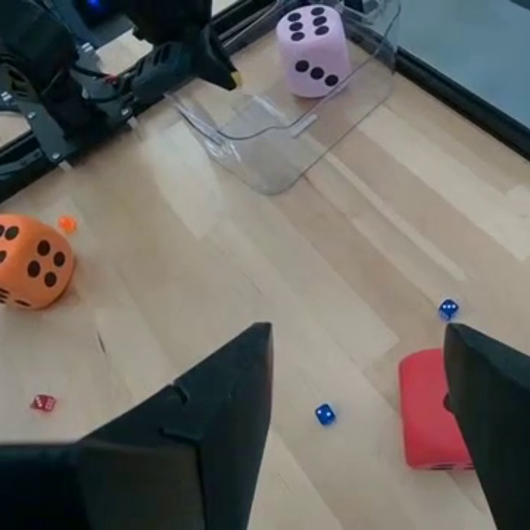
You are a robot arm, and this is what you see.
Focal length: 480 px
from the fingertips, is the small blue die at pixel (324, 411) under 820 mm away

Yes.

